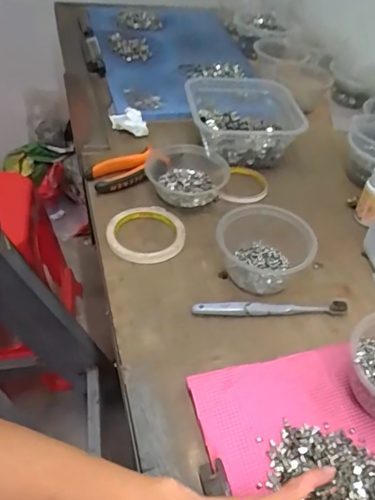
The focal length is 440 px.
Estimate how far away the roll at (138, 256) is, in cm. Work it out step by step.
Edges: (105, 235), (185, 235)
Actual size across the line of sight ≈ 10.3 cm
Size in the image = 185 − 105 = 80 px
Depth = focal length × actual size ÷ size in the image = 440 × 10.3 ÷ 80 = 56.6 cm
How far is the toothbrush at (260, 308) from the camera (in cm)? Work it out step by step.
Edges: (191, 310), (348, 308)
Actual size across the line of sight ≈ 18.0 cm
Size in the image = √((348 − 191)² + (310 − 308)²) = 157 px
Depth = focal length × actual size ÷ size in the image = 440 × 18.0 ÷ 157 = 50.4 cm
